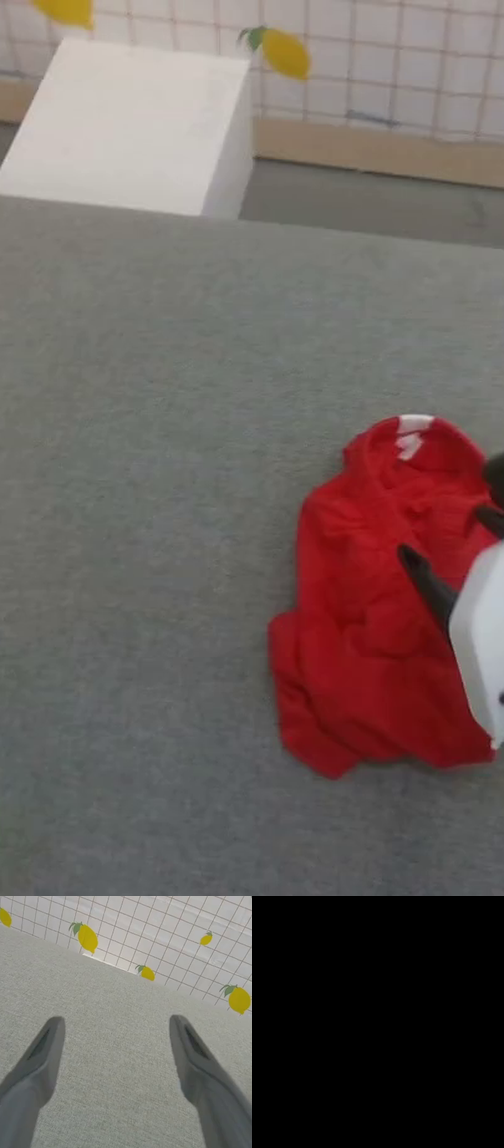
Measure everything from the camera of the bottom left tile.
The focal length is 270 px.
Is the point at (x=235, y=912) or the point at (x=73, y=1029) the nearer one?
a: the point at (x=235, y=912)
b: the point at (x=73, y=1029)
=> b
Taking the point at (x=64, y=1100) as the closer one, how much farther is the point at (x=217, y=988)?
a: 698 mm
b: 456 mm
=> a
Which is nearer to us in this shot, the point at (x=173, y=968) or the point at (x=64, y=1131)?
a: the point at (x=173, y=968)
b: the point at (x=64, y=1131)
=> b
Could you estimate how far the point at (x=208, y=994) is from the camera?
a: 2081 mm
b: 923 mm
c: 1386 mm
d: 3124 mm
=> b
